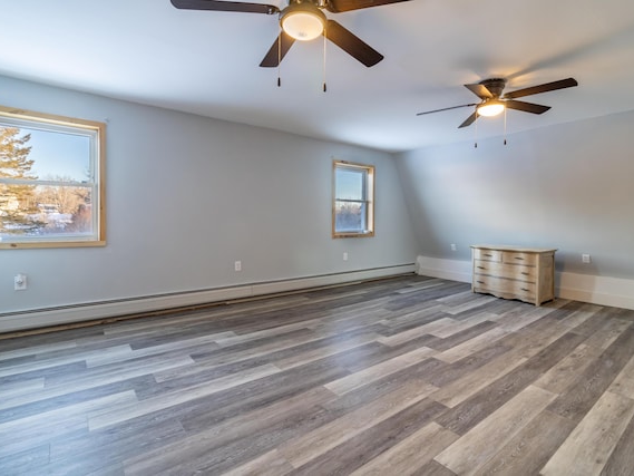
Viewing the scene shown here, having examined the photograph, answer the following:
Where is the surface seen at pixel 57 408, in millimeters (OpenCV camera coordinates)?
(-1542, 1014, 1989)

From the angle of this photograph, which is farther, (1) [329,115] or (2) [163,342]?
(1) [329,115]

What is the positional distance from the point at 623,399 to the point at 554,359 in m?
0.60

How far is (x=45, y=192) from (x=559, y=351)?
5112 mm

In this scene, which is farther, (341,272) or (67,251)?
(341,272)

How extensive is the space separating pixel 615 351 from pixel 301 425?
2904 millimetres

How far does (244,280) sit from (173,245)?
1.04 meters

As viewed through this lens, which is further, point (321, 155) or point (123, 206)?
point (321, 155)

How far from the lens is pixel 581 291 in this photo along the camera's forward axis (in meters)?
4.64

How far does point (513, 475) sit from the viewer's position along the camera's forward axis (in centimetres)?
145

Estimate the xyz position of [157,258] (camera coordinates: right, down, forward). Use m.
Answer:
(-1.87, 0.23, 3.89)

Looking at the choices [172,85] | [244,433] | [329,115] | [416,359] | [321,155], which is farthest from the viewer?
[321,155]

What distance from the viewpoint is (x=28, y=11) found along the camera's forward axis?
2098 mm

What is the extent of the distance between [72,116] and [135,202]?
39.4 inches

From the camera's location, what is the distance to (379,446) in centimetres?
164

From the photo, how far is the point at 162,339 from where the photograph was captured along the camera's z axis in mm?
3074

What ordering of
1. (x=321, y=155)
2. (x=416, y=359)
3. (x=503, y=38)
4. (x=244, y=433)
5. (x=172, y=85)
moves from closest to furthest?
(x=244, y=433)
(x=503, y=38)
(x=416, y=359)
(x=172, y=85)
(x=321, y=155)

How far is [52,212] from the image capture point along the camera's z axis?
3413 millimetres

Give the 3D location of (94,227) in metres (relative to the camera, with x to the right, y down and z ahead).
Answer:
(-2.39, -0.11, 3.58)

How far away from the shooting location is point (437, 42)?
2.29m

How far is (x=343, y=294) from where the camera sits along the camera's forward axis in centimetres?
487

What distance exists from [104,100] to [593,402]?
16.3 feet

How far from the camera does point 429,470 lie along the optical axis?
4.82 ft
